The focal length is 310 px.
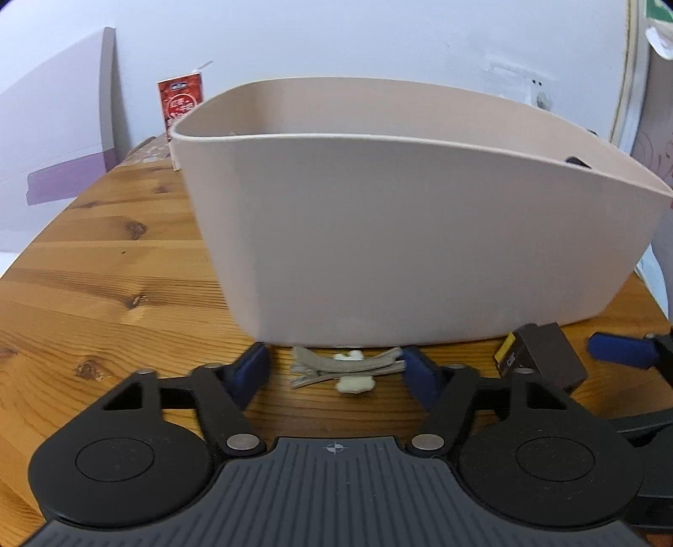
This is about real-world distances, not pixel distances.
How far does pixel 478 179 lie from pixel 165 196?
33.8 centimetres

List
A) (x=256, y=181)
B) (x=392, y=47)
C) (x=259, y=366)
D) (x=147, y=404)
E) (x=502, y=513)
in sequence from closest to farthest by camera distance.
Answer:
(x=502, y=513), (x=147, y=404), (x=256, y=181), (x=259, y=366), (x=392, y=47)

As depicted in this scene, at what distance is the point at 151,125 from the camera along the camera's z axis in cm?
55.7

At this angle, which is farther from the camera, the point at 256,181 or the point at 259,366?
the point at 259,366

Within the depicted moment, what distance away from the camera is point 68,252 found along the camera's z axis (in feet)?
0.788

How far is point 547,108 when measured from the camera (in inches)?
19.56

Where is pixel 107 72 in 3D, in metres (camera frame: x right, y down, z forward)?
(-0.489, -0.436, 0.425)

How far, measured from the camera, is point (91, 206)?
314mm

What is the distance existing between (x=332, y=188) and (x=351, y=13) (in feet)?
1.832

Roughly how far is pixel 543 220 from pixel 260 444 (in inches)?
4.77

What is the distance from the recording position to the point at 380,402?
0.147 meters

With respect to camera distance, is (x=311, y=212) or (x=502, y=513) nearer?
(x=502, y=513)

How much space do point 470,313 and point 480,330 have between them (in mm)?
20

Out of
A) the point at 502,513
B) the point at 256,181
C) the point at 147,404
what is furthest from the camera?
the point at 256,181

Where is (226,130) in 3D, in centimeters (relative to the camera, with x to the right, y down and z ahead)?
(-7.4, -9.9, 18.7)

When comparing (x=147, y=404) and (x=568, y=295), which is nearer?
(x=147, y=404)

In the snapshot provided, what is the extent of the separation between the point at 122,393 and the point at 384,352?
0.397ft

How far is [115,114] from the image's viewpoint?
1.715 feet

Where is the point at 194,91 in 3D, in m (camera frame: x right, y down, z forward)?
(-0.180, -0.234, 0.317)

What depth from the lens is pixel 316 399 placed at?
0.148 m

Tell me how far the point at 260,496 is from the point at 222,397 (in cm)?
3.9

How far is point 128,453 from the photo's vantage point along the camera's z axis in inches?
1.90

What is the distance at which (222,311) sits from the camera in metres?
0.191
